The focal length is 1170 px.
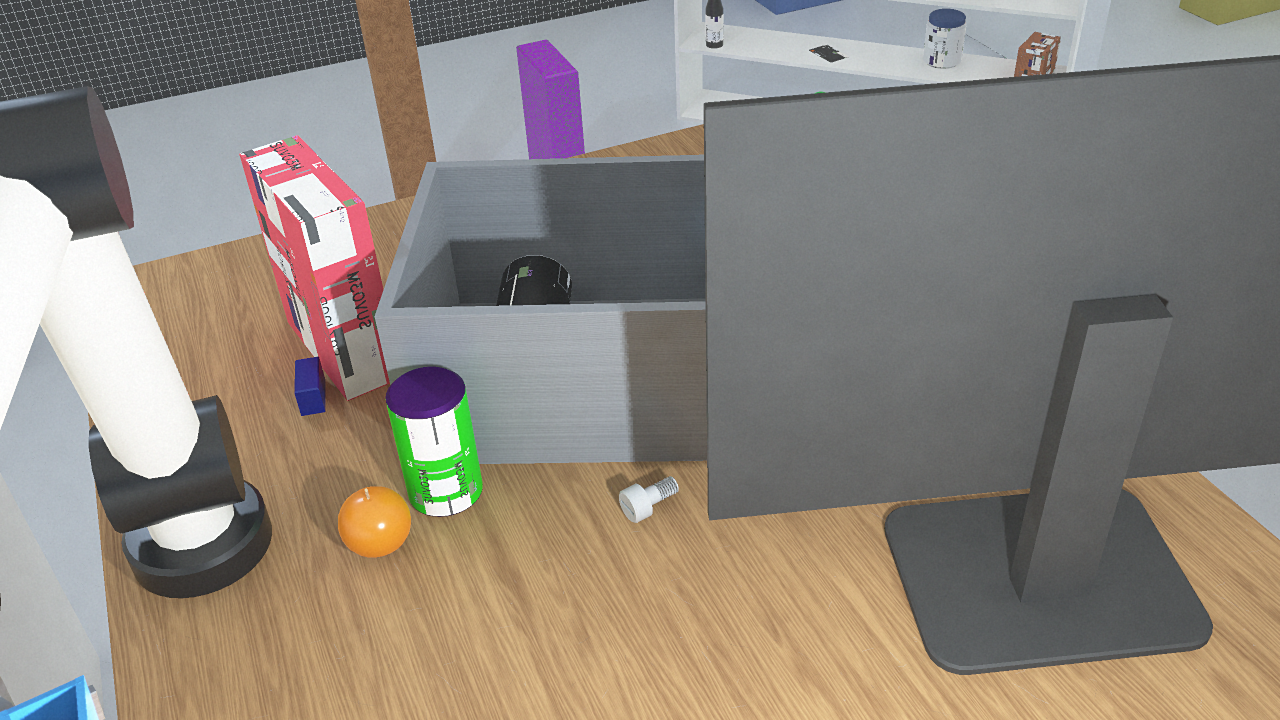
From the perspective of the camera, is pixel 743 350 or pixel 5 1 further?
pixel 5 1

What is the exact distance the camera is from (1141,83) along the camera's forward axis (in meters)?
0.665

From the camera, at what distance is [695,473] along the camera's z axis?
1048mm

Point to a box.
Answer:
(320, 260)

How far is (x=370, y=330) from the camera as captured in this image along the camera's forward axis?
1.120 m

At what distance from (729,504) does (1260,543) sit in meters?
0.459

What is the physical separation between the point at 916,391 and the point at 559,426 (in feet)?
1.176

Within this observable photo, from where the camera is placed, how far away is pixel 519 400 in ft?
3.348

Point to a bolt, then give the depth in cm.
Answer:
(644, 499), 98.8 cm

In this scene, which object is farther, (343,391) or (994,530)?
(343,391)

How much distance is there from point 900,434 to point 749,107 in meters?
0.283

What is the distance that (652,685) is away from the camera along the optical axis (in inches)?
34.39

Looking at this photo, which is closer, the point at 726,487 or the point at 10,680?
the point at 726,487

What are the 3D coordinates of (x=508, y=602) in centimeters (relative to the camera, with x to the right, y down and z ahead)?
(-10.6, 19.6, 94.2)

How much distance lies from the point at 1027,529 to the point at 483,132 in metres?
2.248

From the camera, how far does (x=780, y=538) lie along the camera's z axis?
38.69 inches

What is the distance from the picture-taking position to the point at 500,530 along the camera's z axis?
100.4cm

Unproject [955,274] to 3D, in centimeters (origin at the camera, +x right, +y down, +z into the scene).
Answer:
(19.9, -5.4, 73.6)

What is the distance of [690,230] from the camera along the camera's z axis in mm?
1199
